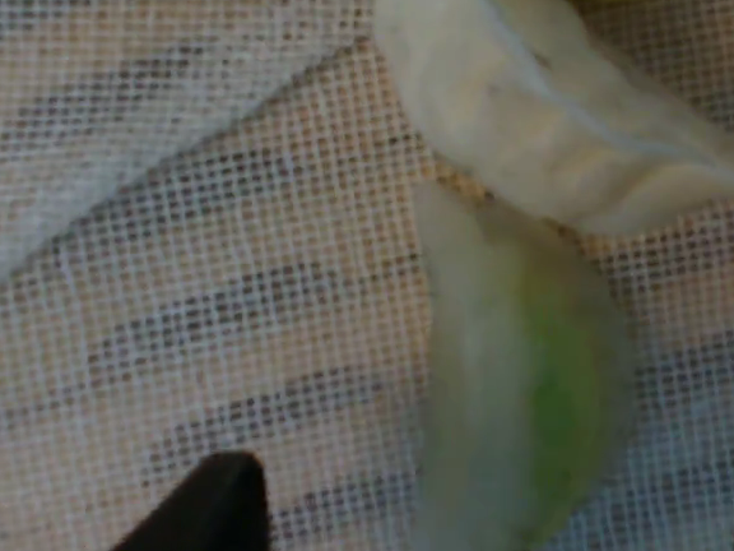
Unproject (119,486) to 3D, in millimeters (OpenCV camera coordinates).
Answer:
(-30, 25, 144)

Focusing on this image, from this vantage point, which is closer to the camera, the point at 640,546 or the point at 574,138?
the point at 574,138

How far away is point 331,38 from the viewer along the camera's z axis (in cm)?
13.7

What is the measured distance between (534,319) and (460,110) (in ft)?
0.09

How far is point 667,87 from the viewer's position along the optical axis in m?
0.13

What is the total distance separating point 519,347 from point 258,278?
3.3 cm

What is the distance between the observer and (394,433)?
0.466 ft

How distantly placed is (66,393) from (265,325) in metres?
0.03

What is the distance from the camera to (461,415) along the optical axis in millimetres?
135

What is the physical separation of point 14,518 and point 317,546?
0.120 ft

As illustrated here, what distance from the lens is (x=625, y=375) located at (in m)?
0.14

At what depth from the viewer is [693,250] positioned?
0.14 metres

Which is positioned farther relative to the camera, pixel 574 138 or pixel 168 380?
pixel 168 380

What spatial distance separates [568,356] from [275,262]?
3.7cm

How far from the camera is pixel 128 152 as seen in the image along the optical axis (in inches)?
5.53

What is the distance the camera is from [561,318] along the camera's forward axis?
0.431ft

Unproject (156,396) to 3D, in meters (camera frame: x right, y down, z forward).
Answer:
(-0.025, 0.014, 0.142)

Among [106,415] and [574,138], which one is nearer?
[574,138]

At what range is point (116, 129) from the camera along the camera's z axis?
5.52 inches

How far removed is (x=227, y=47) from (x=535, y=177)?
0.04 m

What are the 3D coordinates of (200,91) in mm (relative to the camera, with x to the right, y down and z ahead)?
(-20, -22, 139)
